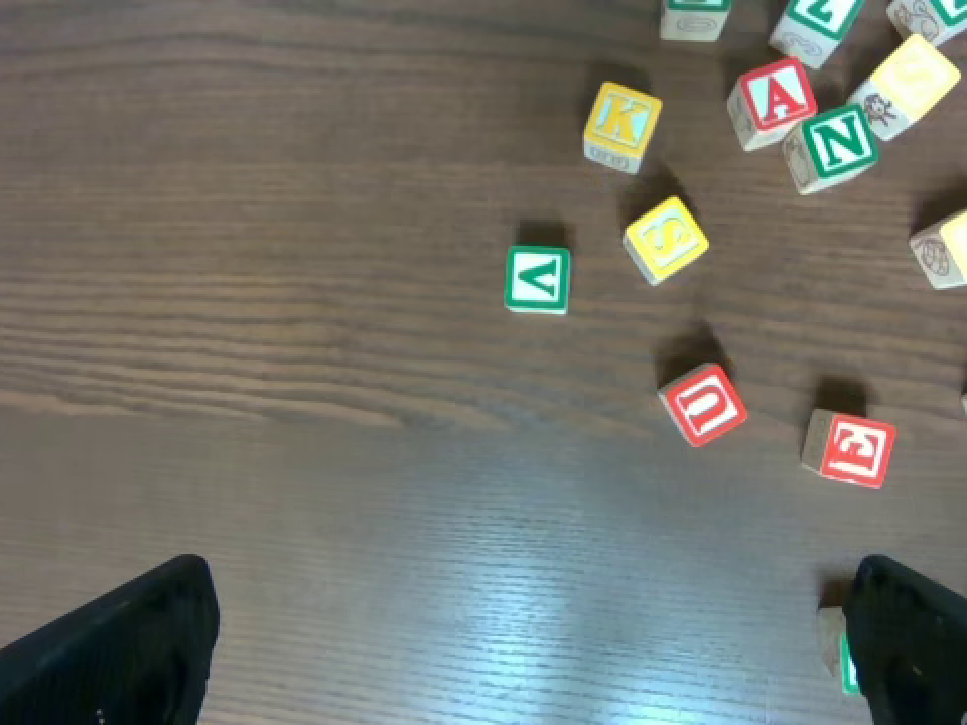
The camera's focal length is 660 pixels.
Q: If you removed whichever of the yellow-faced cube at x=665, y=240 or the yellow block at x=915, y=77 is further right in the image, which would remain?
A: the yellow-faced cube
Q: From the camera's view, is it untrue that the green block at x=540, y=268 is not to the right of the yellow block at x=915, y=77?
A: no
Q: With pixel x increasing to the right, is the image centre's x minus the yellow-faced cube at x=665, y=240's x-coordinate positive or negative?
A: negative
